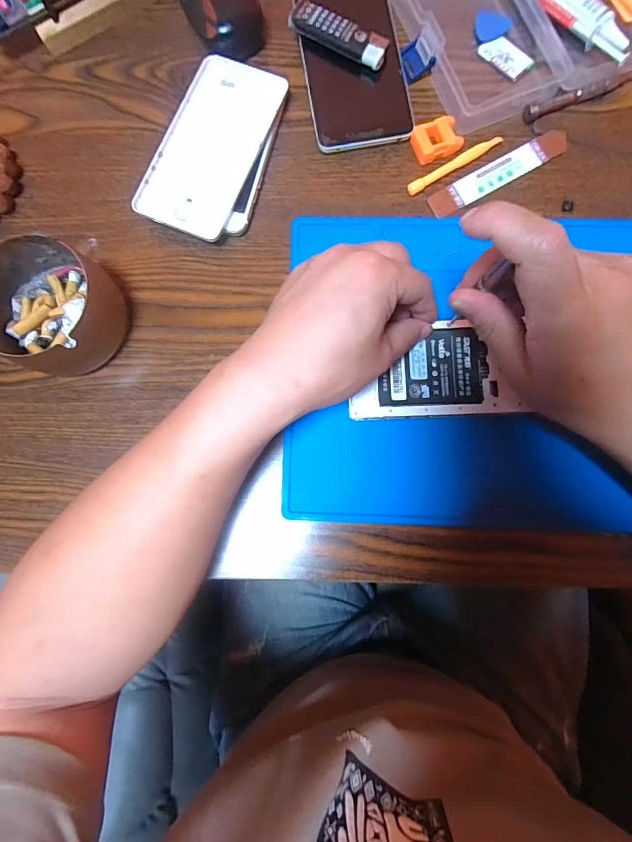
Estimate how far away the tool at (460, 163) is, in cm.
30.0
